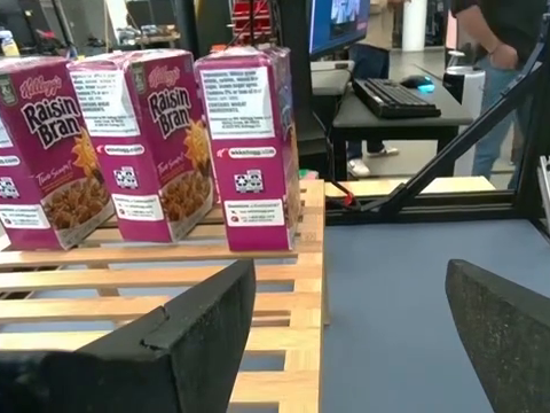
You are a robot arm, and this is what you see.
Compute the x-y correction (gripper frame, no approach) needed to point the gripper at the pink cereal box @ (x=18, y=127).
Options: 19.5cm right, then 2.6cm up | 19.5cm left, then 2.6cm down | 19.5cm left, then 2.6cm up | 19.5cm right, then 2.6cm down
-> 19.5cm left, then 2.6cm up
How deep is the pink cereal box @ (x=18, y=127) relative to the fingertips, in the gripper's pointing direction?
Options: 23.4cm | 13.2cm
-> 13.2cm
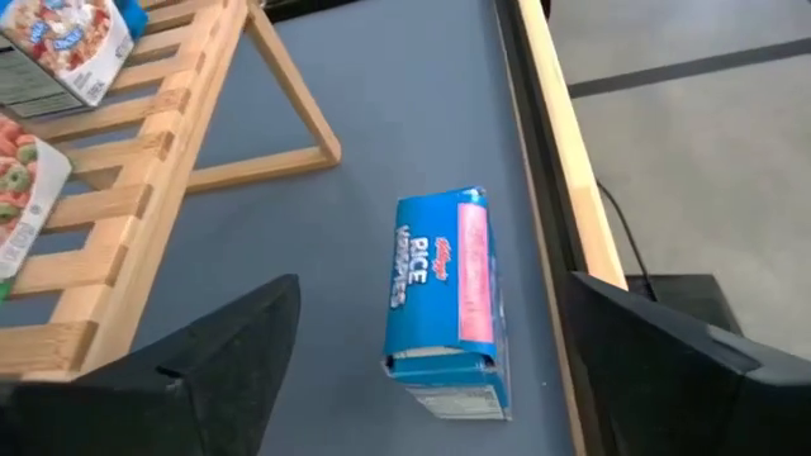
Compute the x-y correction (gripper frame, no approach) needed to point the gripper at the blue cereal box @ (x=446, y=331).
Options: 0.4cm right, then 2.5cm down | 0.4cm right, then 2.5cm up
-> 0.4cm right, then 2.5cm down
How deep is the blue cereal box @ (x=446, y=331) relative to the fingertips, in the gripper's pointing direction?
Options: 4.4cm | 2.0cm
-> 2.0cm
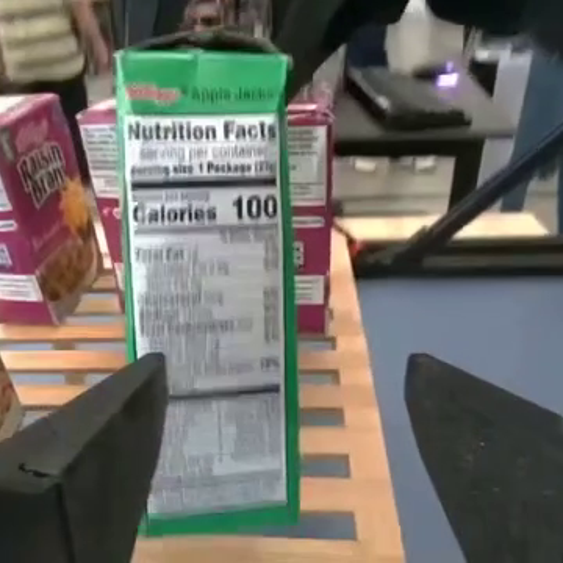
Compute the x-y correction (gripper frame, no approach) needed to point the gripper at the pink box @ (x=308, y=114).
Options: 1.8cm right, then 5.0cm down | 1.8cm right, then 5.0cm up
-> 1.8cm right, then 5.0cm up
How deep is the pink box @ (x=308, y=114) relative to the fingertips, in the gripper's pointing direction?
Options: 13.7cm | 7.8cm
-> 13.7cm
